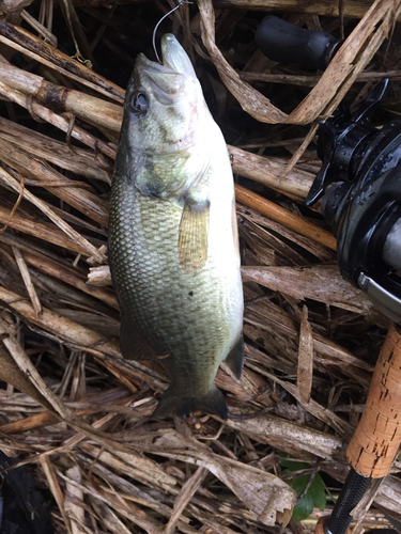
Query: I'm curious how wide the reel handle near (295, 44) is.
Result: 0.8 inches
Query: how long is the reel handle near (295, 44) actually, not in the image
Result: 1.8 inches
